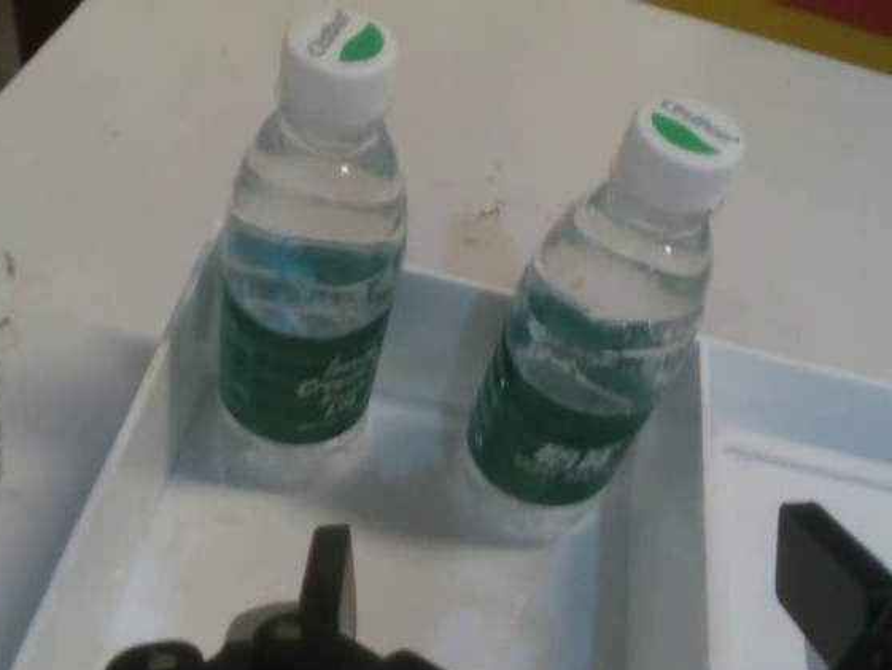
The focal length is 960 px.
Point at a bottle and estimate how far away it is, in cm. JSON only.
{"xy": [603, 319], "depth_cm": 29.1}
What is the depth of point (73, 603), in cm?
28.1
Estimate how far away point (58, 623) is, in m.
0.267
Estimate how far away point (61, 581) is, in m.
0.261
